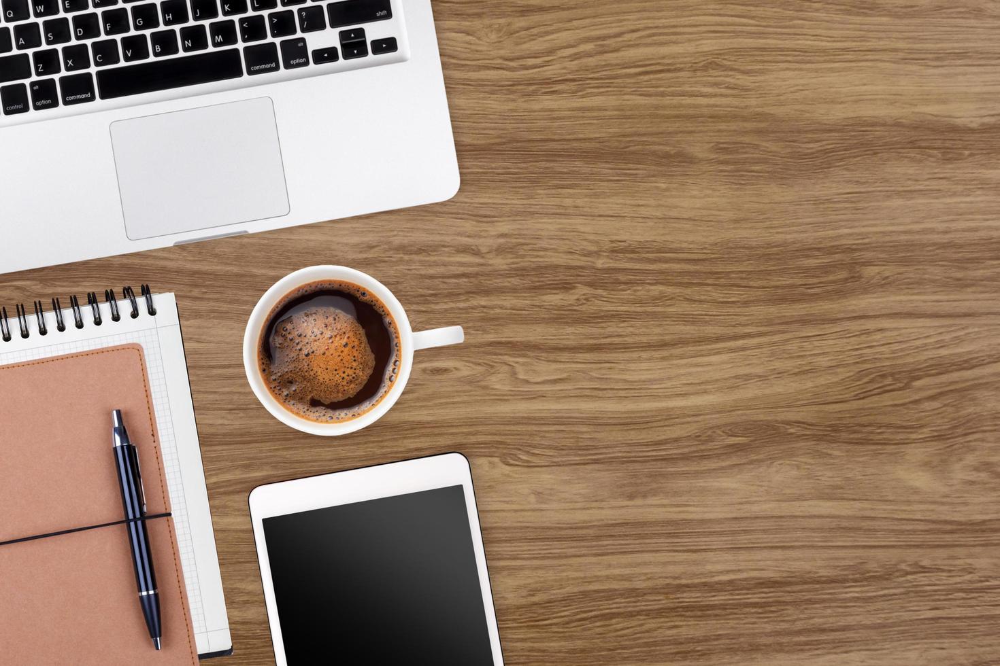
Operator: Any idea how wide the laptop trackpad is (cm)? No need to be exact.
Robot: About 10 centimeters.
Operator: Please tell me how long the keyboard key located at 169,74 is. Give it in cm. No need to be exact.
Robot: About 9 centimeters.
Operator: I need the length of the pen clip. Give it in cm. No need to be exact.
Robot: About 4 centimeters.
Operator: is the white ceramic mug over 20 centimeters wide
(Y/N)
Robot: N.
